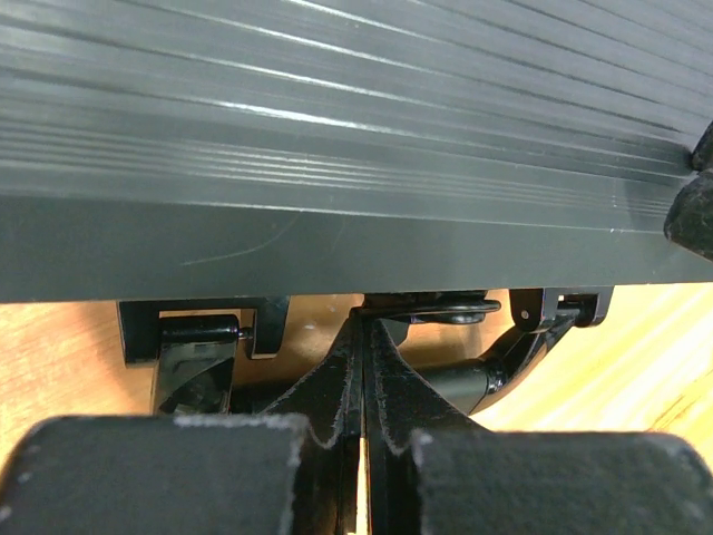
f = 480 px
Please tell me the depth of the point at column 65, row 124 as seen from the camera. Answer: 2.6 inches
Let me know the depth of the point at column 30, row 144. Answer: 2.6 inches
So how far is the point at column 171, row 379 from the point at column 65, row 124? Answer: 2.7 inches
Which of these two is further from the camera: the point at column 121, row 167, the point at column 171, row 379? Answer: The point at column 171, row 379
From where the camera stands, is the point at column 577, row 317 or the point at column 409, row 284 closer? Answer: The point at column 409, row 284
